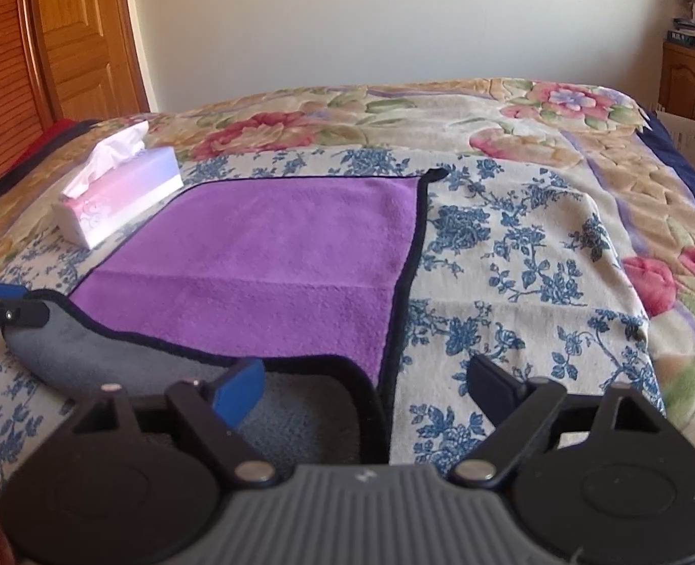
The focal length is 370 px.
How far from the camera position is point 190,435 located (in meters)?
0.070

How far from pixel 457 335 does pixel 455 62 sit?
4.777 feet

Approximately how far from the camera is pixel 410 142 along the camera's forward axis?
0.508 m

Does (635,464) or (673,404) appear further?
(673,404)

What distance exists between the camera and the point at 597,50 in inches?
40.58

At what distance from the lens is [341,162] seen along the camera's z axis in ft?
1.353

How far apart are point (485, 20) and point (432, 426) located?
1527mm

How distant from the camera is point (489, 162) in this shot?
0.375m

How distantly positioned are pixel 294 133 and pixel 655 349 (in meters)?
0.595

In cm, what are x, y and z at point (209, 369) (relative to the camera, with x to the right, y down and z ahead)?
(-7.3, 4.6, 18.4)

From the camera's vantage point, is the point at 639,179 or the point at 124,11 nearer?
the point at 639,179

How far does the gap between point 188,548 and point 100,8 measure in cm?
211.5

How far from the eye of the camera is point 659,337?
19.4 cm

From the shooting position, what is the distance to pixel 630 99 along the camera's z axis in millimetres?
569

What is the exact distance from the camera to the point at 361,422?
12.9 centimetres

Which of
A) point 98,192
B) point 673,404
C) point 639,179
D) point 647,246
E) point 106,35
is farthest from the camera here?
point 106,35

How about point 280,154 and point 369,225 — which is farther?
point 280,154

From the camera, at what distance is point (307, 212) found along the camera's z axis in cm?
32.6

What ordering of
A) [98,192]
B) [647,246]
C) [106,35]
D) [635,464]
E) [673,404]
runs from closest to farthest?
[635,464] → [673,404] → [647,246] → [98,192] → [106,35]

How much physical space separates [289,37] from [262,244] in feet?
4.903

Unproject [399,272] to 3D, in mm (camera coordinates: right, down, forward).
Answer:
(33, -6, 234)

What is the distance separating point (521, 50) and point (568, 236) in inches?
53.18

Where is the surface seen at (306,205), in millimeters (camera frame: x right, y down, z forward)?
(-38, -70, 336)
